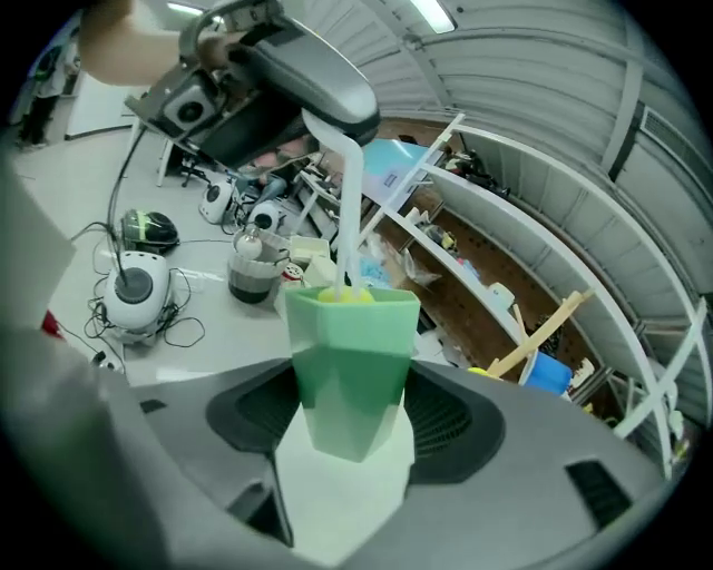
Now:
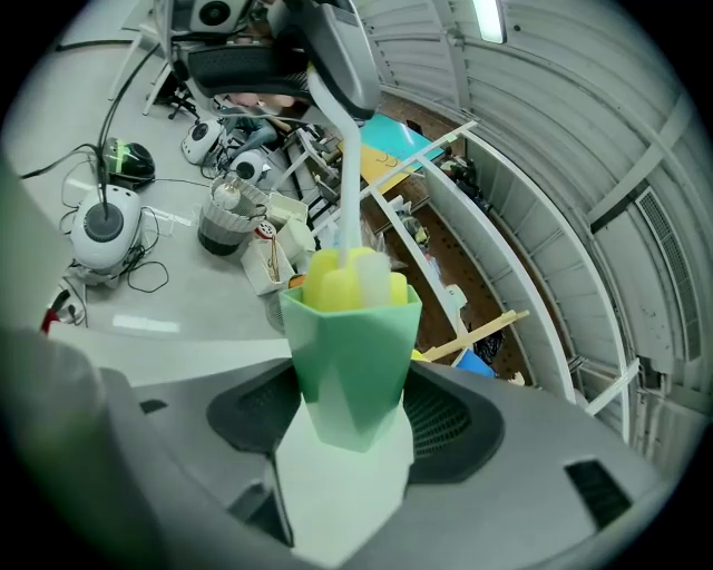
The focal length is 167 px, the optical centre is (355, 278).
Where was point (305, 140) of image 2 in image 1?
[311, 182]
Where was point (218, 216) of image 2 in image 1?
[245, 266]
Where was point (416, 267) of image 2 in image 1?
[450, 275]
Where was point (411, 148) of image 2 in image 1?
[411, 160]
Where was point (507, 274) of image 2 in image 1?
[547, 255]
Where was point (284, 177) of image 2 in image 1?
[300, 220]
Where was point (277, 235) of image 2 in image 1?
[305, 274]
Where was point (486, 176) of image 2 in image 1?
[492, 162]
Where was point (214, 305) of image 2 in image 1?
[253, 352]
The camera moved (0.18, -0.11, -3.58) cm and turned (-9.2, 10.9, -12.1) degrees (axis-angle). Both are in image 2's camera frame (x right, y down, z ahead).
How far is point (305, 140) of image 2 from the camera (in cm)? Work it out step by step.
Match in image 1: (311, 182)
Lens distortion: too large to triangulate
Estimated depth: about 175.2 cm
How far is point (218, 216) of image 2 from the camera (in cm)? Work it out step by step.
Match in image 1: (245, 266)
Lens distortion: too large to triangulate
Estimated depth: about 70.1 cm
